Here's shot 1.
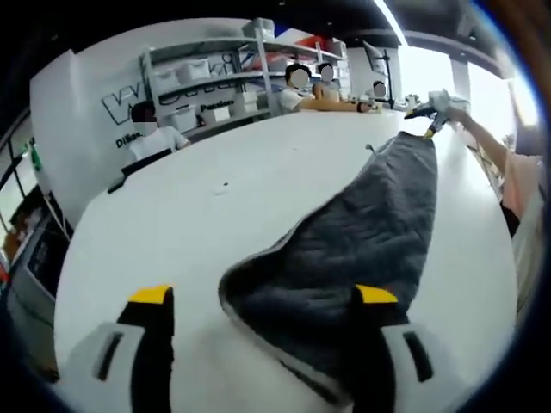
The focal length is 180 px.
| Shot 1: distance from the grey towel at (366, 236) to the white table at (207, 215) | 236 millimeters |
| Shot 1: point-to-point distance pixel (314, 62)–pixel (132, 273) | 4319 millimeters |
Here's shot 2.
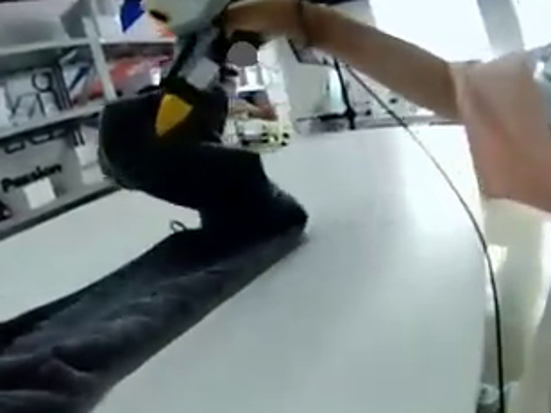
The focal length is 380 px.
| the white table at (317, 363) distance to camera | 234 millimeters |
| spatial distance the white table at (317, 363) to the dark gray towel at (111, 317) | 176 millimeters |
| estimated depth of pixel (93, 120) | 2913 millimeters |
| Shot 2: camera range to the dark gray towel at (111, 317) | 286 millimeters |
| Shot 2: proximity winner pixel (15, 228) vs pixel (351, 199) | pixel (351, 199) |
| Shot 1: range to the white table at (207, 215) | 285 millimeters |
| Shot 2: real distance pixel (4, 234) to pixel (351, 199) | 2127 millimeters |
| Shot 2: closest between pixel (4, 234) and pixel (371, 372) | pixel (371, 372) |
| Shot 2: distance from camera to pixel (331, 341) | 259 millimeters |
